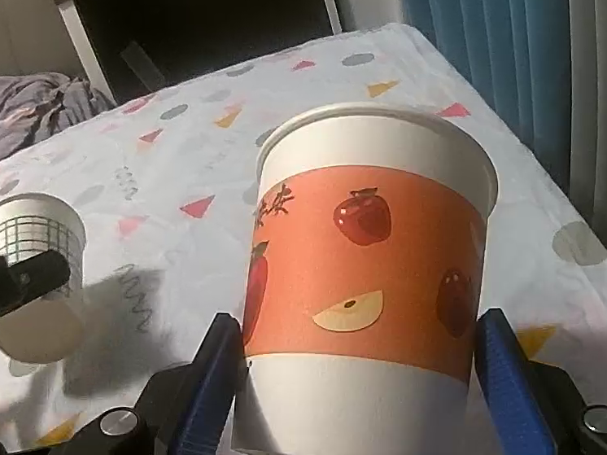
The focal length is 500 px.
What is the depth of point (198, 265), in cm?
29.2
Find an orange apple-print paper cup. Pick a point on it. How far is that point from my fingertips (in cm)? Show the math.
Where the fingertips would meet: pixel (362, 341), depth ≈ 12.9 cm
Orange apple-print paper cup: pixel (365, 290), depth ≈ 10.3 cm
Ahead = object depth − fingertip depth = 10.3 − 12.9 = -2.6 cm
Right of the fingertips ≈ 0.0 cm
Down from the fingertips ≈ -1.8 cm
Distance = √(ahead² + right² + down²) = √((-2.6)² + 0.0² + (-1.8)²) = 3.2 cm
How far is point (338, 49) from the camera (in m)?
0.540
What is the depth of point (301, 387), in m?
0.096
